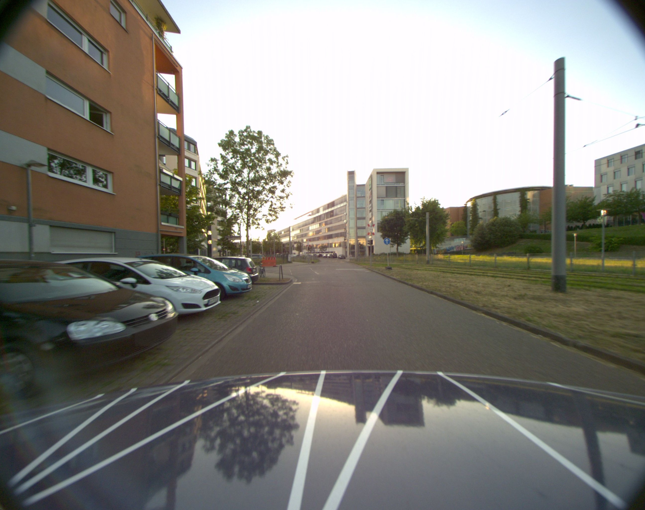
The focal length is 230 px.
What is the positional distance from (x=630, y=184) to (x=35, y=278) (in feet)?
333

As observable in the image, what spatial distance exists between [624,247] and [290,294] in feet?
200

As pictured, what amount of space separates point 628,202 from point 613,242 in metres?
17.7

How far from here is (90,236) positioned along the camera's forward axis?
973cm

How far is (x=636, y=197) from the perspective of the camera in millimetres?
47776

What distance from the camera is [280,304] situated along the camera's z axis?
7770 millimetres

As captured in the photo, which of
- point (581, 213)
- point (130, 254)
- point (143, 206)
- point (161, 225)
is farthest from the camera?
point (581, 213)

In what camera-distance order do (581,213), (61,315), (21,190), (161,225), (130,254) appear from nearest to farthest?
(61,315)
(21,190)
(130,254)
(161,225)
(581,213)

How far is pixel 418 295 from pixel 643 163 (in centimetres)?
9263

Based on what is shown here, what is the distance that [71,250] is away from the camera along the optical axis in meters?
9.03

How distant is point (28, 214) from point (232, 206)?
761cm

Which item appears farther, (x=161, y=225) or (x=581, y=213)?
(x=581, y=213)

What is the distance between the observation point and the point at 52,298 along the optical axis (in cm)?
361

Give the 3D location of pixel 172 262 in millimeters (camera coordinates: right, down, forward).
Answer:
(-5121, 164, 7668)

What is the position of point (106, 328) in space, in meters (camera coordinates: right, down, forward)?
(-2.66, 0.86, 2.77)

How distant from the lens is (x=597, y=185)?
65.0 meters

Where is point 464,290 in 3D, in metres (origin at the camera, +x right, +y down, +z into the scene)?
(5.64, 1.33, 9.05)

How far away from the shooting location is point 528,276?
12840 millimetres

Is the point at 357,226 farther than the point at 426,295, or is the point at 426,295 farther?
the point at 357,226

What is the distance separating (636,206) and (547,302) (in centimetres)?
7822

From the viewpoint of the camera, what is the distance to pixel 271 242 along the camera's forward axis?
38.2 meters

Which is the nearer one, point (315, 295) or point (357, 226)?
point (315, 295)

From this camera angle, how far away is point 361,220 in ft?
259
